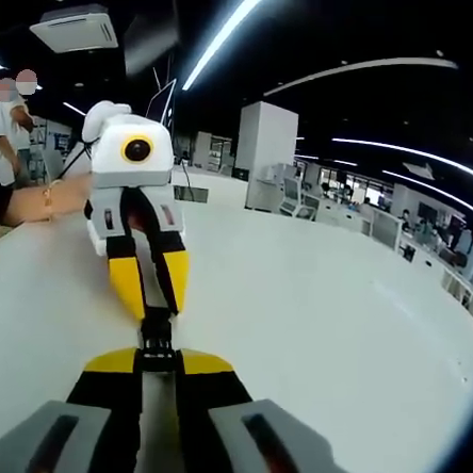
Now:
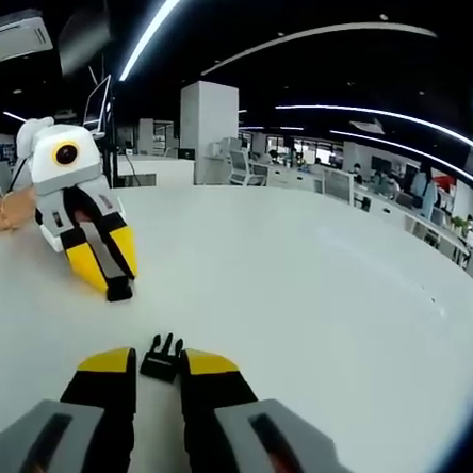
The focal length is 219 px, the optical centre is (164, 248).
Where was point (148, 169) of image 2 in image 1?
[202, 184]
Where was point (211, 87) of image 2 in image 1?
[272, 110]
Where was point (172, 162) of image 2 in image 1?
[226, 180]
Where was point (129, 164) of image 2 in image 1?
[185, 175]
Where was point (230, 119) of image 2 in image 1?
[287, 145]
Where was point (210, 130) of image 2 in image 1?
[266, 153]
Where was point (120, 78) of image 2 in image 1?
[184, 87]
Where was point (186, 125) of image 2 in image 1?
[244, 144]
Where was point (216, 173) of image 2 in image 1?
[268, 198]
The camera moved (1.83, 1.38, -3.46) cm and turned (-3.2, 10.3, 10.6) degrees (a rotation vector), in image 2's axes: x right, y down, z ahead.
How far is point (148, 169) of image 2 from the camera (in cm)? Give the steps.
In image 1: (202, 184)
Lens distortion: small
With the camera's turn undone = (202, 184) rotated by (3.2, -10.3, -10.6) degrees = (149, 169)
Disparity in x = 149 - 148 = 1 px, too small to triangulate
Estimated depth ~ 190.3 cm
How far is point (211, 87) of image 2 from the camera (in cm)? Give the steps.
In image 1: (272, 110)
Lens distortion: too large to triangulate
Estimated depth ~ 333.9 cm
